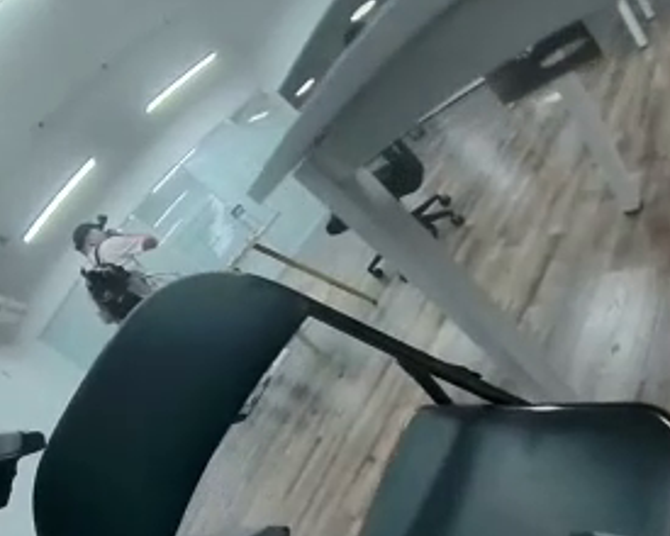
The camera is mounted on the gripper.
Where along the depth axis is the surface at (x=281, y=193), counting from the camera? 601 cm.
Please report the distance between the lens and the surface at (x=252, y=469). 180 cm.
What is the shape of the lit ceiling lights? The ceiling lights are long, narrow, straight strips.
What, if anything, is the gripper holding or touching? The gripper does not appear to be holding anything, although little of it is clearly visible.
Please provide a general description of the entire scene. The photo is a tilted view of an indoor room with a wood-patterned floor, pale tables and glass panels. A dark folding chair fills much of the foreground, and a wheeled chair stands farther back. A person wearing a cap and carrying dark gear on the back is visible in the background on the left.
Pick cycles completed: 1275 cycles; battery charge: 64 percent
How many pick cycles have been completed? 1275 cycles
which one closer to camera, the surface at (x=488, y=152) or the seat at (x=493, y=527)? The seat at (x=493, y=527).
